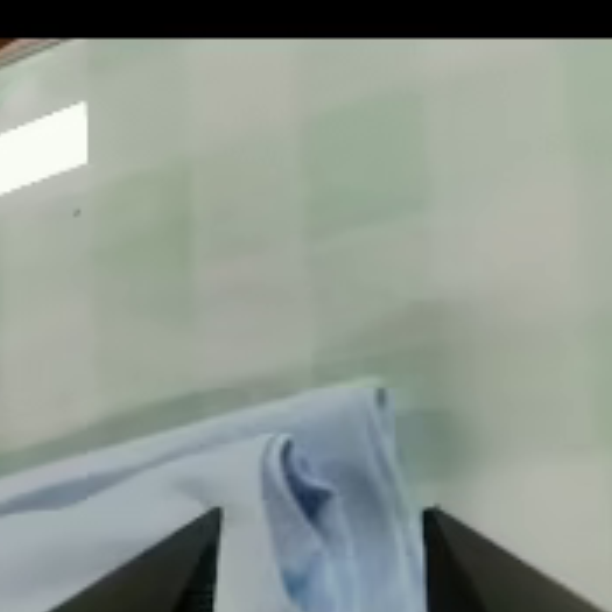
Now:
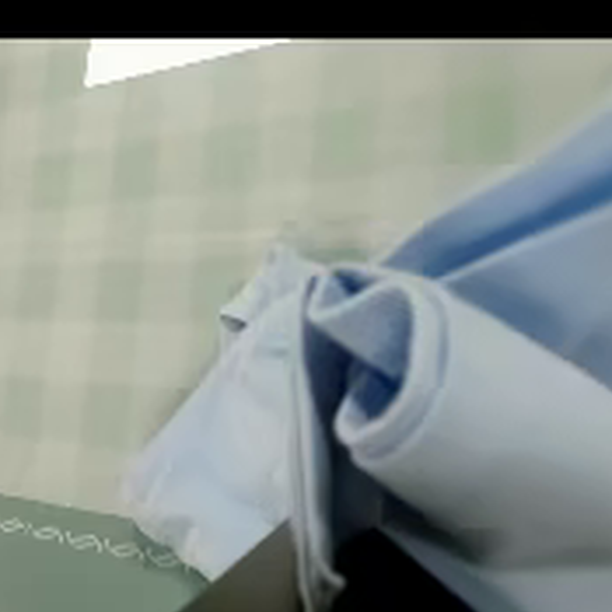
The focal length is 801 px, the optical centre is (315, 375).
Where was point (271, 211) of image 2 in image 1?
out of view
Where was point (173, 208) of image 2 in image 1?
out of view
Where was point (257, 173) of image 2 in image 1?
out of view
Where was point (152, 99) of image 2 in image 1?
out of view
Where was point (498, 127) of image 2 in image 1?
out of view
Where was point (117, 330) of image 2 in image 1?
out of view
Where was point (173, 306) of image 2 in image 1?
out of view
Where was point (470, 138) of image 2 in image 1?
out of view
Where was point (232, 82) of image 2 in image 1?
out of view
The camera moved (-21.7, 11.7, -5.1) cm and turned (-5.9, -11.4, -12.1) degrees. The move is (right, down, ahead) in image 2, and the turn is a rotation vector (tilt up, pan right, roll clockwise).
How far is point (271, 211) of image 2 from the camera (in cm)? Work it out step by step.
Same point in image 1: out of view, so can't triangulate
Depth ~ 47.0 cm
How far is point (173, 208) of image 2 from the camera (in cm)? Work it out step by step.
Same point in image 1: out of view, so can't triangulate
Depth ~ 51.0 cm
